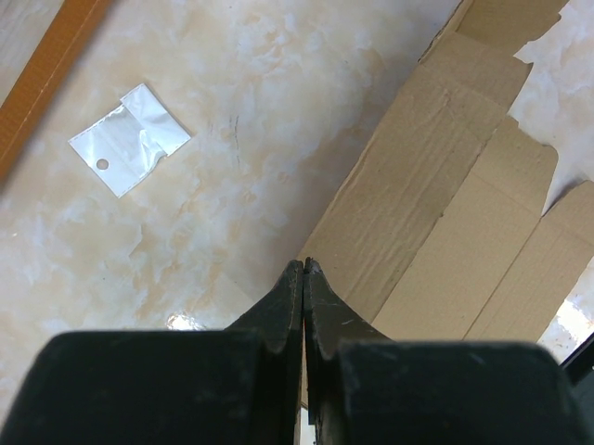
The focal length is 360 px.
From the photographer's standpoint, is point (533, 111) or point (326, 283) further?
point (533, 111)

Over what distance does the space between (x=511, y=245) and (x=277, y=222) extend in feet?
0.60

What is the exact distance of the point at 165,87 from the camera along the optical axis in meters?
0.26

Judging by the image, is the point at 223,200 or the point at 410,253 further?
the point at 223,200

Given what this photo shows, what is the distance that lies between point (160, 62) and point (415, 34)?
0.19 meters

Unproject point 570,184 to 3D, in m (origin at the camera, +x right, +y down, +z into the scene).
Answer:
(0.208, -0.030, 0.278)

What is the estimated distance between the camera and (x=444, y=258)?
0.907ft

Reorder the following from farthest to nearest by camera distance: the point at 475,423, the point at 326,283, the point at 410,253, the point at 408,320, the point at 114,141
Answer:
1. the point at 408,320
2. the point at 114,141
3. the point at 410,253
4. the point at 326,283
5. the point at 475,423

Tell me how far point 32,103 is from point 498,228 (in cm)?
34.0

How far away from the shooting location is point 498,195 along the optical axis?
0.27m

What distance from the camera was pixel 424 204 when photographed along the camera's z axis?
0.17 meters

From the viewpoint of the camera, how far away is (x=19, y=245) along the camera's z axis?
0.870 ft

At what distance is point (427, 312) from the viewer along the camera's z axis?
0.28 m

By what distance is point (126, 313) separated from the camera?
0.27m

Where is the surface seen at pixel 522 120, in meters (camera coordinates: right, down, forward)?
(0.168, -0.078, 0.272)

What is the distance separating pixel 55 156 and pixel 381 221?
238 mm

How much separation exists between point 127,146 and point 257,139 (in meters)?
0.09

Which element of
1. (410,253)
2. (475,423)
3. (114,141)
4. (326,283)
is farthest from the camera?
(114,141)

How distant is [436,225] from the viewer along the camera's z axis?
0.27m

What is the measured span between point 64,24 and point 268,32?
5.21 inches

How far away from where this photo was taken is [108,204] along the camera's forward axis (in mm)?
265

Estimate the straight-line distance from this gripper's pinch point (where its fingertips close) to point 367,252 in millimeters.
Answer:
43

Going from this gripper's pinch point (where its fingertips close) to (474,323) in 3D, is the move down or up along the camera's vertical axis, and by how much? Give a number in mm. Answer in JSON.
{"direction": "down", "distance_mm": 59}

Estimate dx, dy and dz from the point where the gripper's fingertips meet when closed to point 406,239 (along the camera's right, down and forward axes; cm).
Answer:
(5.0, -1.1, 2.7)

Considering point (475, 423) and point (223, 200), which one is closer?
point (475, 423)

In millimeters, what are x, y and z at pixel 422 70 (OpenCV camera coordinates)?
(60, -75, 178)

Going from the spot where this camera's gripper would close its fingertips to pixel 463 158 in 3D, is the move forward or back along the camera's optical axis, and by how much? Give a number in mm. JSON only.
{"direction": "forward", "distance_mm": 23}
